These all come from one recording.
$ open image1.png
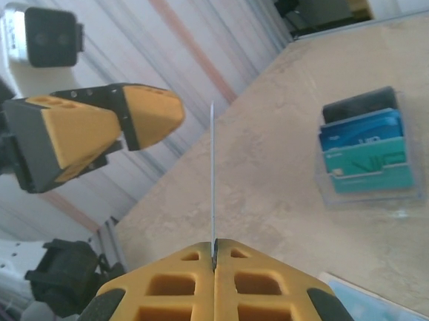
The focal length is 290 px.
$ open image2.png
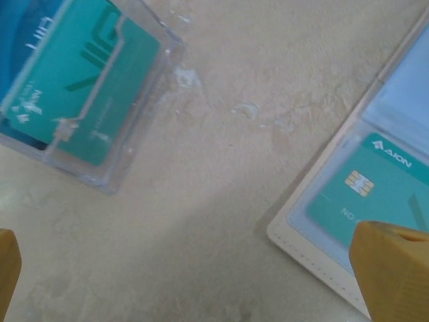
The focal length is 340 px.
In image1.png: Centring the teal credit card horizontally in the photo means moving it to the left.
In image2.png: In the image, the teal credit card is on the left.
